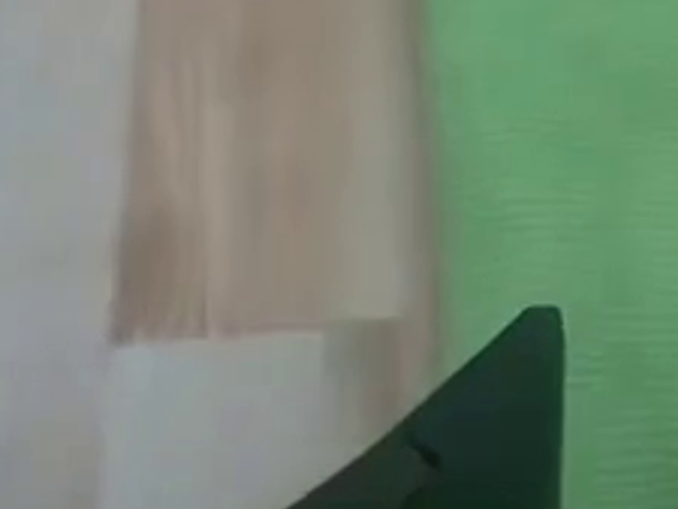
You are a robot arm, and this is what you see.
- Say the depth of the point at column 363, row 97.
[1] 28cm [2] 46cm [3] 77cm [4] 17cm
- [4]
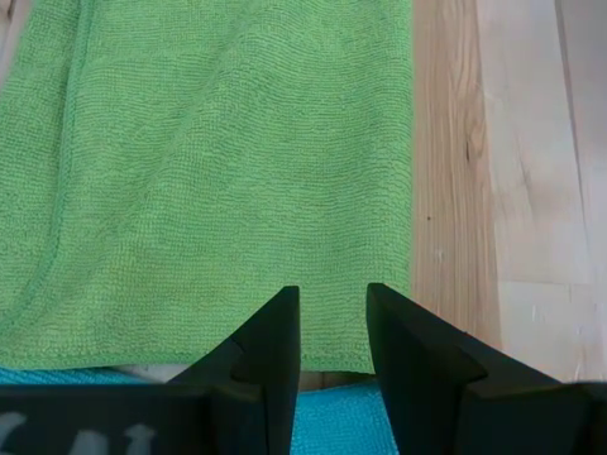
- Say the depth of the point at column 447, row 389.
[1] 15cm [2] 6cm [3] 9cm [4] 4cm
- [2]
